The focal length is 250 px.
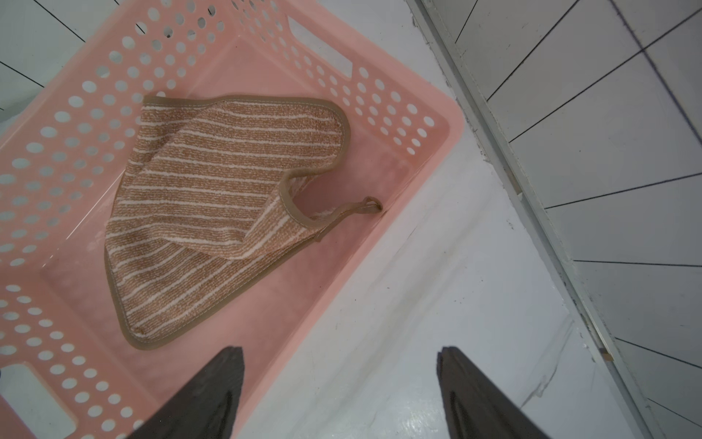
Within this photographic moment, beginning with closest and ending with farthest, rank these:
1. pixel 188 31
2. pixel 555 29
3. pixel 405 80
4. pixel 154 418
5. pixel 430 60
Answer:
pixel 154 418 < pixel 405 80 < pixel 555 29 < pixel 188 31 < pixel 430 60

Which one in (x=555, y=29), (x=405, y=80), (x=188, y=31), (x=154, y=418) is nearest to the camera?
(x=154, y=418)

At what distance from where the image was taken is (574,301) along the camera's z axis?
26.3 cm

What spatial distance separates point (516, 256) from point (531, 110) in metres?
0.139

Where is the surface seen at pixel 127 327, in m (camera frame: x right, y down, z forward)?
(-0.195, 0.090, 0.222)

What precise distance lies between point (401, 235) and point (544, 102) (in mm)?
179

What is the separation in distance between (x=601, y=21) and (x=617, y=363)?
27.5 cm

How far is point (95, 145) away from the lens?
214mm

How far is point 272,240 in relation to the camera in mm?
182

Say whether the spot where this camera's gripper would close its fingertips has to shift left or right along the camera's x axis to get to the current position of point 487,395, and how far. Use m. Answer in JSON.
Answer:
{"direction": "right", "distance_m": 0.040}

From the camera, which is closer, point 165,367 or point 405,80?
point 405,80

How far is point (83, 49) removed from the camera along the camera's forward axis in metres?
0.177

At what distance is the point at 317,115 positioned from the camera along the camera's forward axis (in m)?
0.240

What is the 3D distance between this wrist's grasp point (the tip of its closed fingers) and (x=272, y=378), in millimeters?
75

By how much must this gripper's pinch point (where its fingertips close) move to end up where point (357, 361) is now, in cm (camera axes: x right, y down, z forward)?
(1.2, 6.9, 12.7)

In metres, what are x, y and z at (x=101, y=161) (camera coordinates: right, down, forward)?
(-0.221, -0.050, 0.225)

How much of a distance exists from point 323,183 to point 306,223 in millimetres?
84

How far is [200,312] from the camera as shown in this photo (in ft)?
0.741

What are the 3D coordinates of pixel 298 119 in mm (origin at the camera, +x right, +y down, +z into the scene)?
(-43, -91, 240)

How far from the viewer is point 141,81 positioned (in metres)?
0.214

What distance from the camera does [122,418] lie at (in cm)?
19.6

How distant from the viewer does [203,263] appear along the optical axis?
0.231m

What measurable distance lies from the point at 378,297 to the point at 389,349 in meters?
0.044

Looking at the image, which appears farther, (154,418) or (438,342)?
(438,342)

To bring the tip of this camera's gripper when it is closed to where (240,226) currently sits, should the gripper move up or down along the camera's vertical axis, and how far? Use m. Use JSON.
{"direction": "up", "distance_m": 0.045}

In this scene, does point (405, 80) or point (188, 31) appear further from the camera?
point (188, 31)

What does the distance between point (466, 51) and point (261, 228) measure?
30.4 centimetres
